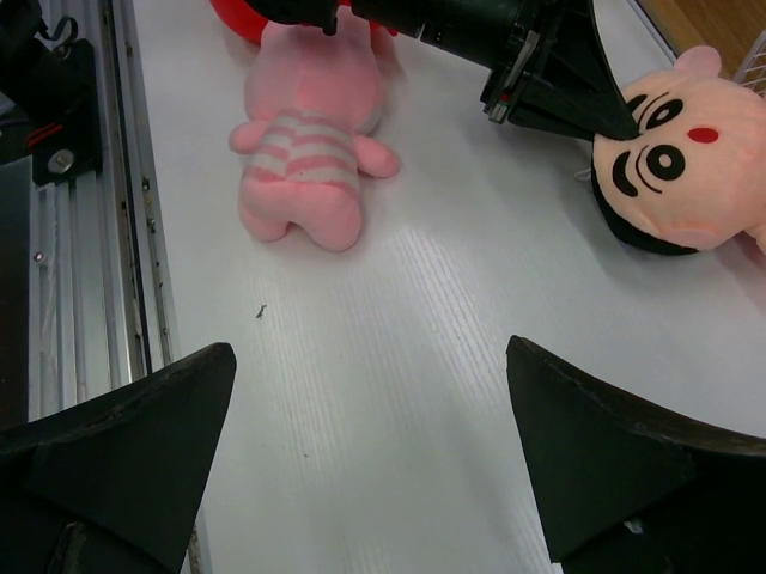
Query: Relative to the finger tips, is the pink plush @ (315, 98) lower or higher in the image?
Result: higher
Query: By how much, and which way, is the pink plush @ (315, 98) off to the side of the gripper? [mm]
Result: 46 millimetres left
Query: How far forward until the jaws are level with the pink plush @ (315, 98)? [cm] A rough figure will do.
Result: approx. 25 centimetres
